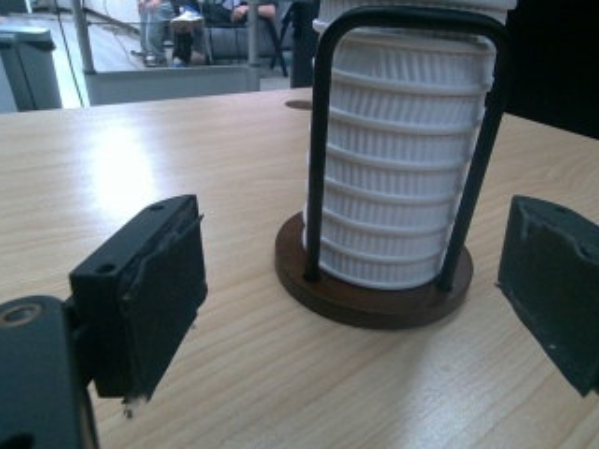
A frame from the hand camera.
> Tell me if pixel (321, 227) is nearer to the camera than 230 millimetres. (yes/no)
yes
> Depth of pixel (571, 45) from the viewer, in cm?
58
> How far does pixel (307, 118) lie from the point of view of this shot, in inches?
18
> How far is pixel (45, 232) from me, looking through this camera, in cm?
24
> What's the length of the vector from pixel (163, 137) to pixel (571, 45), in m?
0.60
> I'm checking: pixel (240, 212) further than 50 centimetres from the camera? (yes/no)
no
